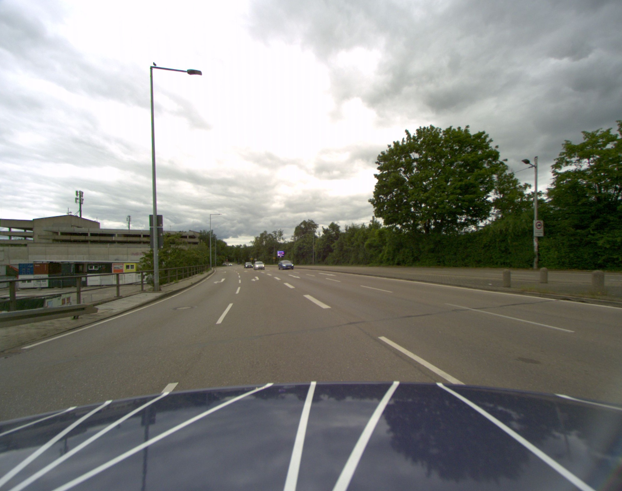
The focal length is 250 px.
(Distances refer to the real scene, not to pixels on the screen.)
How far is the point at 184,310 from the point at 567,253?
23.5 metres

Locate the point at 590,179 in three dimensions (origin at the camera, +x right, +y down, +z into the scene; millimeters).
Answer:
(18773, -4433, 16525)

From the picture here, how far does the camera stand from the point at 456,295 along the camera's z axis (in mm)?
9567

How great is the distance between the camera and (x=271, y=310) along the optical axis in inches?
317

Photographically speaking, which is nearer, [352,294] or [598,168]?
[352,294]

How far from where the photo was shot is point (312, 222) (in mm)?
73366

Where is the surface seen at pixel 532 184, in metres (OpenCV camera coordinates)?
(19.00, -5.16, 21.11)

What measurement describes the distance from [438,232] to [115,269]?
240ft

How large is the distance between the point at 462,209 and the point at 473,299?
18796 mm

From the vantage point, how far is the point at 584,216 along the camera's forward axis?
15.9m

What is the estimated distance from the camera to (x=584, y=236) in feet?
52.2

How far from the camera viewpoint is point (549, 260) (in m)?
17.6

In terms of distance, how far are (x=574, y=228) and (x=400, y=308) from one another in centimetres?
1779

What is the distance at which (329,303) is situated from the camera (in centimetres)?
891

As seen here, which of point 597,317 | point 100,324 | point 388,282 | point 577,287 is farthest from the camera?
point 388,282

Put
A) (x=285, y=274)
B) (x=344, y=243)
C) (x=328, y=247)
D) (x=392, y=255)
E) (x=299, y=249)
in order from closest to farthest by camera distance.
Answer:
(x=285, y=274) → (x=392, y=255) → (x=344, y=243) → (x=328, y=247) → (x=299, y=249)

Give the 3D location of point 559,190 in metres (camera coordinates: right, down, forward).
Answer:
(19.61, -4.30, 19.37)

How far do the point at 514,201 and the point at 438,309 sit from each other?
20403 mm

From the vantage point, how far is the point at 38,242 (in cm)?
7925

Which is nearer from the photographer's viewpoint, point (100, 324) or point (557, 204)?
point (100, 324)

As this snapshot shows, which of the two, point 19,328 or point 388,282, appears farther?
point 388,282

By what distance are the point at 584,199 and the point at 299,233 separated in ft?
197

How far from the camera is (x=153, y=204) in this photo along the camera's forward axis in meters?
12.2
